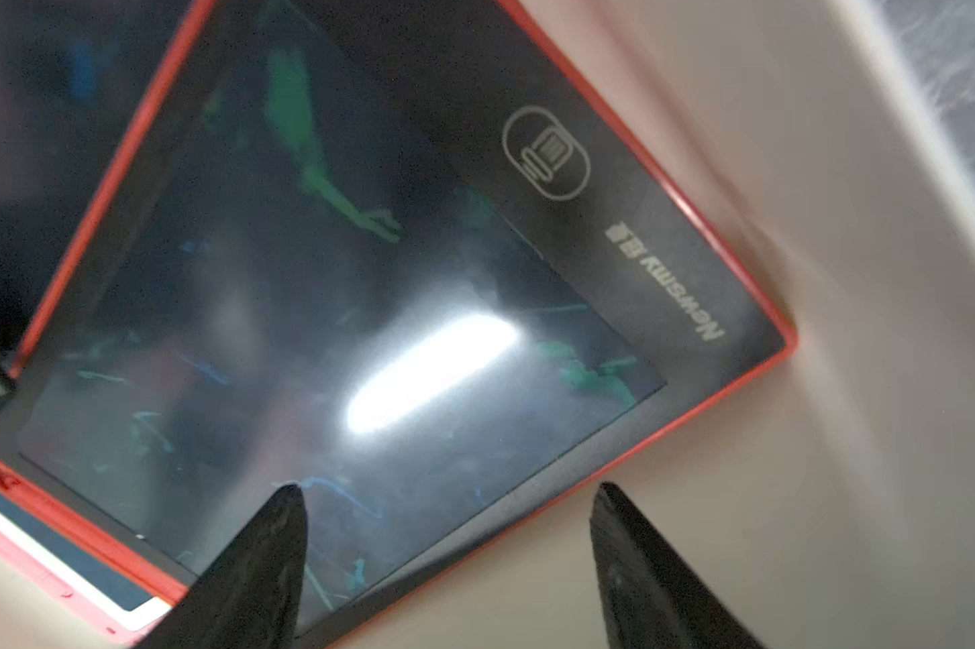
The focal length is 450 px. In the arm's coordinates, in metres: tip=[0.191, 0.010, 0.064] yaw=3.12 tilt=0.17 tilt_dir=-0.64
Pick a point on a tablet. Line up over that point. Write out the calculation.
Tablet: at (392, 294)
Where the gripper would land: (470, 420)
Error right in the image ≈ -0.020 m
Error up in the image ≈ 0.035 m
Image right, in the arm's axes = (cos(yaw), sin(yaw)) = (cos(3.12), sin(3.12)) = (-1.000, 0.022)
Image up, in the arm's axes = (-sin(yaw), cos(yaw)) = (-0.022, -1.000)
Move = error right × image right + error up × image up = -0.020 × (-1.000, 0.022) + 0.035 × (-0.022, -1.000) = (0.019, -0.035) m
Target = tip + move = (0.191, 0.010) + (0.019, -0.035) = (0.210, -0.025) m
Distance to move = √(0.019² + (-0.035)²) = 0.040 m
Lined up to begin with (within 0.02 m)? 0.040 ≥ 0.02, so no
